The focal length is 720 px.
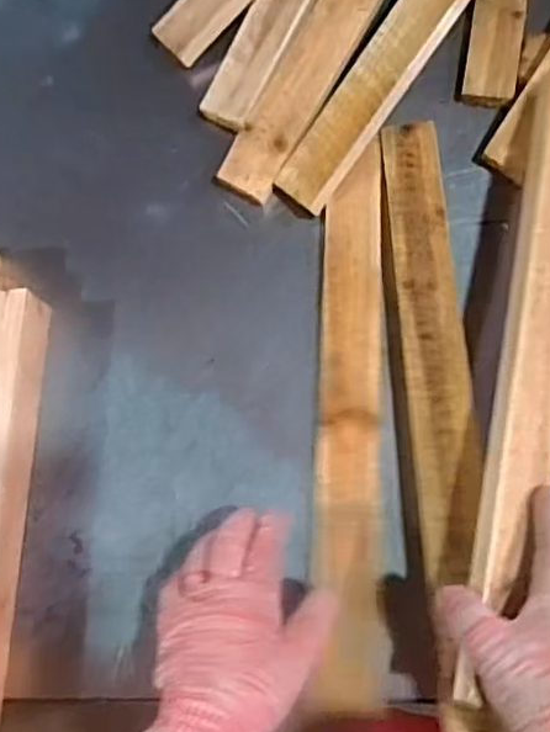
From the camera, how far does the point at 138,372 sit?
2.107 feet

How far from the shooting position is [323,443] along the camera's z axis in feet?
1.930

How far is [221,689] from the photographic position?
447 mm

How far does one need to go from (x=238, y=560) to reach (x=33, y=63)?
52.8 centimetres

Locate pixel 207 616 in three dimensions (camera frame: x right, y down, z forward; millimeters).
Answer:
(-42, 164, 479)

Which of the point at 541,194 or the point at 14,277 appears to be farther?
the point at 14,277

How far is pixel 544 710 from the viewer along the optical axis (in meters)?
0.408

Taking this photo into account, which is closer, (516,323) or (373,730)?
(516,323)

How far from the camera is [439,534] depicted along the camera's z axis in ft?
1.748

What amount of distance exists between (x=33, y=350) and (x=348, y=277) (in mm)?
275

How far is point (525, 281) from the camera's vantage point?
535 millimetres

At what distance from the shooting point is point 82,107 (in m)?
0.712

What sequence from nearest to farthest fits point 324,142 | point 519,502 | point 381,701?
point 519,502 → point 381,701 → point 324,142

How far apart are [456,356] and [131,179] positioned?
347mm

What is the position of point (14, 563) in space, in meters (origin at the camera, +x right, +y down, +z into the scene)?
(-0.203, 0.157, 0.598)

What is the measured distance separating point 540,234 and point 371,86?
20.3cm

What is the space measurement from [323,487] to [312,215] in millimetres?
243

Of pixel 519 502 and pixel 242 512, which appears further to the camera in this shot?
pixel 242 512

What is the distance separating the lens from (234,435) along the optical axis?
24.15 inches

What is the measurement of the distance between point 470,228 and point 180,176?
0.898ft

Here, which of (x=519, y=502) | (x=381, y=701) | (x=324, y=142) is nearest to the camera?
(x=519, y=502)

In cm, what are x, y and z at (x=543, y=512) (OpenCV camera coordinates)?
(18.6, 10.1, 47.8)

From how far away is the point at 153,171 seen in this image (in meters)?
0.688
